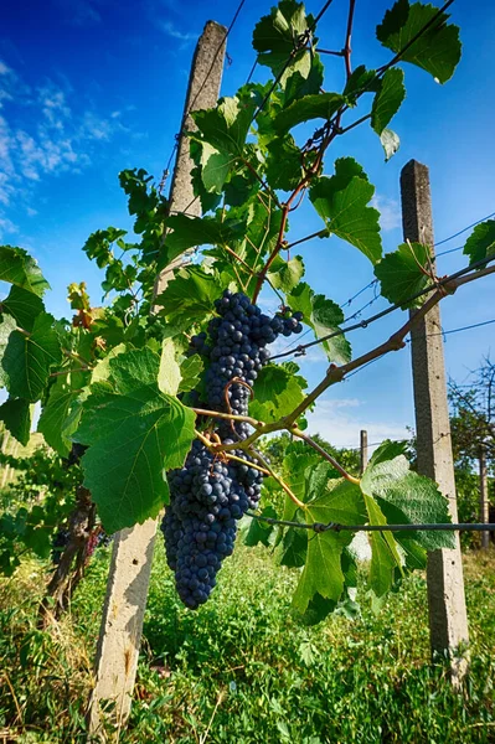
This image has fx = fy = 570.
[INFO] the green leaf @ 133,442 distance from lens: 0.367 meters
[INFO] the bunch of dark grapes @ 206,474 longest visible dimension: 0.269 meters
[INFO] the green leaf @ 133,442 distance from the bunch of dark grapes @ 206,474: 0.112 meters
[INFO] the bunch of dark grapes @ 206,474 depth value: 0.465 meters
